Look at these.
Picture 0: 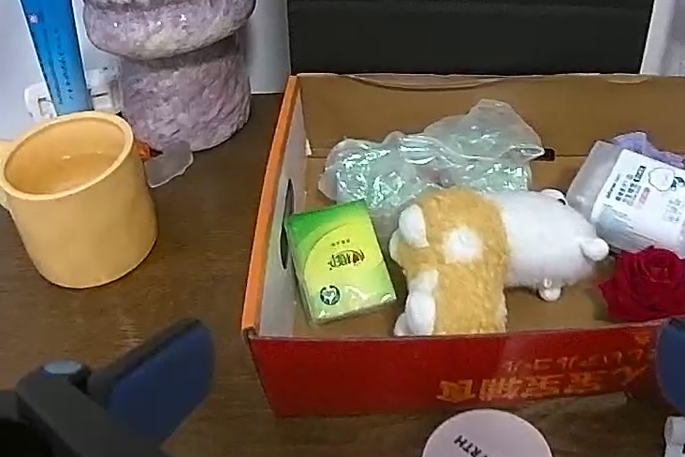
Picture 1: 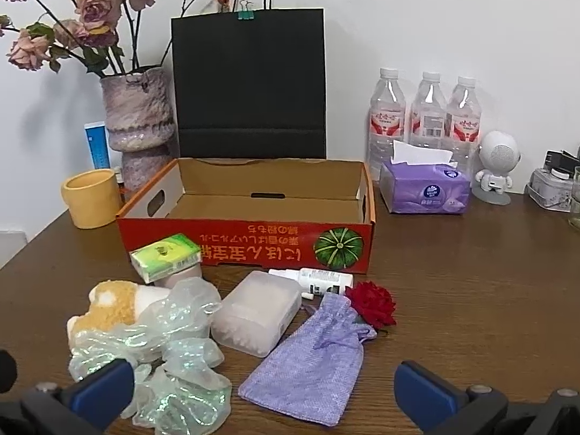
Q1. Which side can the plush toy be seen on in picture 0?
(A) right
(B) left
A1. (A)

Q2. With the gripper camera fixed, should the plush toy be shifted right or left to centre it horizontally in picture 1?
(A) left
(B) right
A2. (B)

